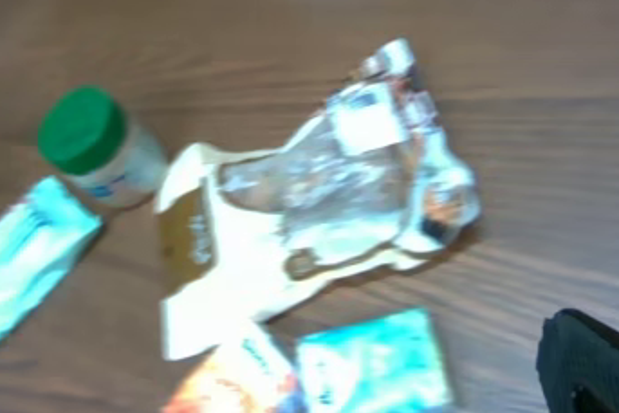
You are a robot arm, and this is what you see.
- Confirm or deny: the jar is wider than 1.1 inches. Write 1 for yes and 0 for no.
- 1
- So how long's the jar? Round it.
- Approximately 4 inches
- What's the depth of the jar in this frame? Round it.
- Approximately 16 inches
